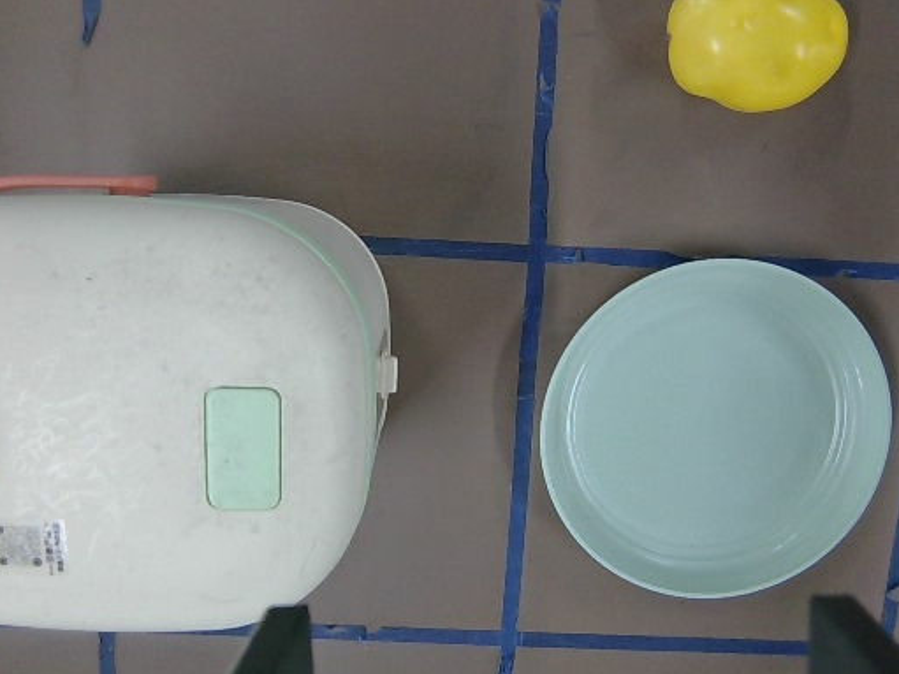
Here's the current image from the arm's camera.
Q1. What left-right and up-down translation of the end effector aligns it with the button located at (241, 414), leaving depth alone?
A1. left by 101 millimeters and up by 14 millimeters

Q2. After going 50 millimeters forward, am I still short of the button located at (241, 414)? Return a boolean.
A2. true

